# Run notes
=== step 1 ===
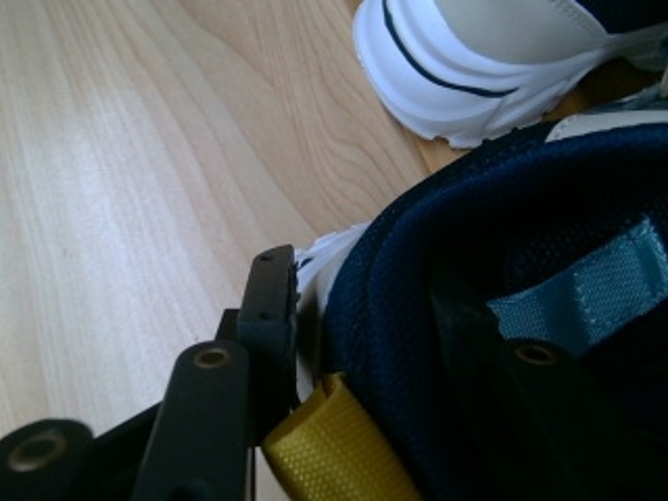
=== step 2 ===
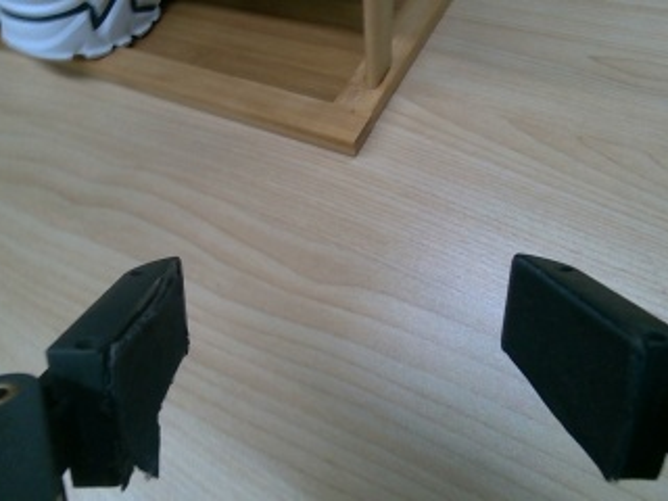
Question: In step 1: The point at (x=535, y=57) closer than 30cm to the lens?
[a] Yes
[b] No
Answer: [a]

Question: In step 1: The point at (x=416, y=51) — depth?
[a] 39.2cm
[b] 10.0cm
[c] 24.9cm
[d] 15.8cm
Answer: [d]

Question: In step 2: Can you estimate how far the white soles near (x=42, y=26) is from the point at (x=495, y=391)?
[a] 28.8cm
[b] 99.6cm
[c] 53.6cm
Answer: [a]

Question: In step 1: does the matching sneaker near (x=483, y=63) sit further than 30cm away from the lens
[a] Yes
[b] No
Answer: [b]

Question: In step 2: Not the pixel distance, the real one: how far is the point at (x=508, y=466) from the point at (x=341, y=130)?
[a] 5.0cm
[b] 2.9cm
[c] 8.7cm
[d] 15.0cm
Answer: [d]

